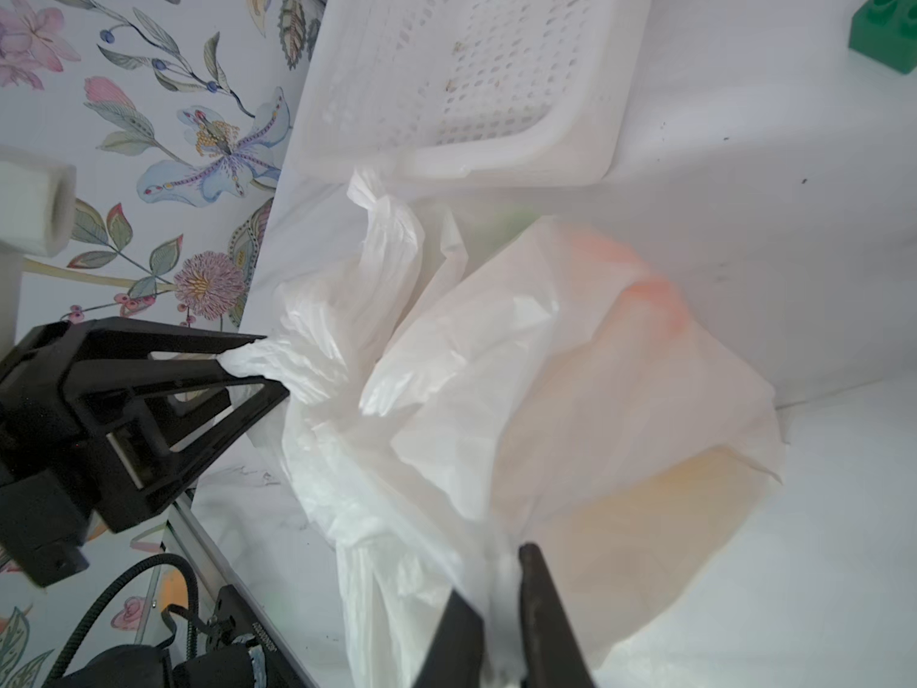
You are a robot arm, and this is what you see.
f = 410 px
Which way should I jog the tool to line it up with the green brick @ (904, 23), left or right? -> right
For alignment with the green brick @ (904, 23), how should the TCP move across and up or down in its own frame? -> right by 18.1 cm / up by 12.1 cm
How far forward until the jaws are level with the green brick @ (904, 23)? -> 15.4 cm
